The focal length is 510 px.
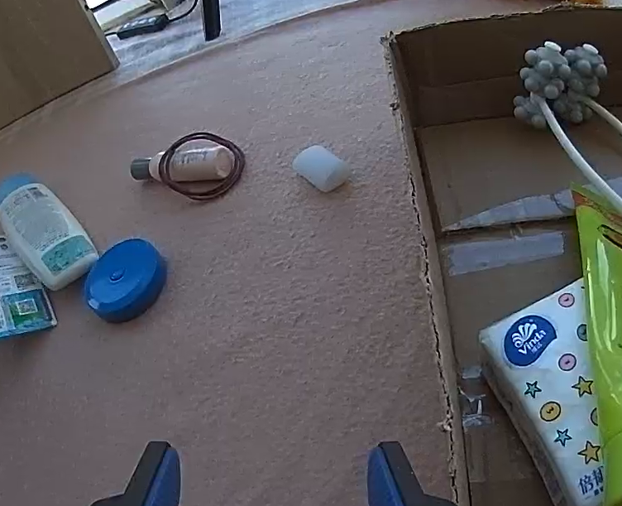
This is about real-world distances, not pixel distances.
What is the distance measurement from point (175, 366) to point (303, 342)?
0.066 meters

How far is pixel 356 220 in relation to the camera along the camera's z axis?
0.261 meters

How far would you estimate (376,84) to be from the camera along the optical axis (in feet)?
1.071

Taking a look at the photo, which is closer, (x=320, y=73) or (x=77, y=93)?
(x=320, y=73)

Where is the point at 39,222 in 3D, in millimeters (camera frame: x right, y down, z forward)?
(-179, -25, 305)

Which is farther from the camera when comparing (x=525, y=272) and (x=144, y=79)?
(x=144, y=79)

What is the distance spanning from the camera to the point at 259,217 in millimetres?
282

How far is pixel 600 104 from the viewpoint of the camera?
25.4cm

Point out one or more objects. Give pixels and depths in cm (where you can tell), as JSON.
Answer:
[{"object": "packet", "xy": [5, 300], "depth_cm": 28.0}, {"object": "cardboard box", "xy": [423, 246], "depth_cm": 16.2}, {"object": "hair band", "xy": [195, 163]}, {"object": "bottle", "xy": [42, 233], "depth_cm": 29.9}, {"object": "blue round case", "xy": [125, 279], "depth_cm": 26.7}, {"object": "white cap", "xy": [321, 167], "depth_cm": 27.6}]

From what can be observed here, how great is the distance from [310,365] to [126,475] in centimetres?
10.1

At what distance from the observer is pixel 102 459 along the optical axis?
8.62 inches

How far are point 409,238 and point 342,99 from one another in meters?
0.126

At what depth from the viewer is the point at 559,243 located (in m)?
0.215

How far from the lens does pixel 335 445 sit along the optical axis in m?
0.194

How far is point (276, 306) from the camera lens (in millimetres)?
243

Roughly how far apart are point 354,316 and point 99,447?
0.140 metres

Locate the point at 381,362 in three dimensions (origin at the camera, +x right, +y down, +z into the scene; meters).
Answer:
(0.030, 0.046, 0.211)
